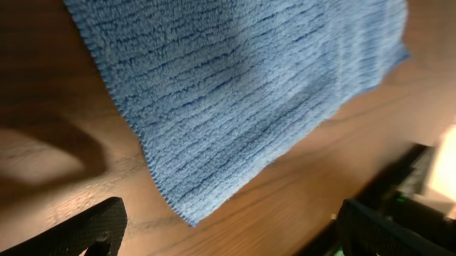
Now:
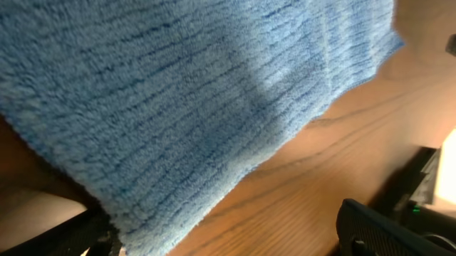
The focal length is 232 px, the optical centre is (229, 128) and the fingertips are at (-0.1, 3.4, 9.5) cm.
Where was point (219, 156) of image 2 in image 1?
[248, 151]
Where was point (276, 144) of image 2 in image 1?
[291, 142]
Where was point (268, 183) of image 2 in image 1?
[282, 171]
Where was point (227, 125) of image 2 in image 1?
[256, 128]
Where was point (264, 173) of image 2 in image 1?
[280, 164]
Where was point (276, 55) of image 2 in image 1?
[299, 71]
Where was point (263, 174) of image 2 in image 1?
[279, 164]
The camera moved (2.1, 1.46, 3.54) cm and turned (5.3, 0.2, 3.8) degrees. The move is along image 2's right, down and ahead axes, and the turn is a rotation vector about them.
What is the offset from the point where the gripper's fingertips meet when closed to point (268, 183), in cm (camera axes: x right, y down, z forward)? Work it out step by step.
In image 1: (282, 171)
Lens distortion: small
With the camera's turn undone = (282, 171) rotated by (-5.3, -0.2, -3.8) degrees = (286, 190)
Parallax in x = 286 - 268 = 18 px
Pixels from centre = 286 - 229 = 57 px
Depth = (focal length * move right - pixels from centre * move ahead) / parallax = (232 * 2.1 - 57 * 3.54) / 18 = (487.2 - 201.78) / 18 = 285.42 / 18 = 15.9 cm
Right of the camera = (x - centre x) * depth / focal length = (268 - 229) * 15.9 / 232 = 2.7 cm
Down from the camera = (y - centre y) * depth / focal length = (183 - 128) * 15.9 / 232 = 3.8 cm
From the fingertips = (right, down, depth) - fingertips = (2.7, 3.8, 15.9) - (-0.1, 3.4, 9.5) = (2.8, 0.4, 6.4) cm
Between the fingers? no
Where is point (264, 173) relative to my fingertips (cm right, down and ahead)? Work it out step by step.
In image 1: (280, 164)
Lens distortion: small
With the camera's turn undone = (280, 164) rotated by (-5.3, -0.2, -3.8) degrees = (283, 183)
Parallax in x = 283 - 264 = 19 px
Pixels from centre = 283 - 229 = 54 px
Depth = (focal length * move right - pixels from centre * move ahead) / parallax = (232 * 2.1 - 54 * 3.54) / 19 = (487.2 - 191.16) / 19 = 296.04 / 19 = 15.6 cm
Right of the camera = (x - centre x) * depth / focal length = (264 - 229) * 15.6 / 232 = 2.4 cm
Down from the camera = (y - centre y) * depth / focal length = (173 - 128) * 15.6 / 232 = 3.0 cm
From the fingertips = (right, down, depth) - fingertips = (2.4, 3.0, 15.6) - (-0.1, 3.4, 9.5) = (2.5, -0.4, 6.1) cm
Between the fingers? no
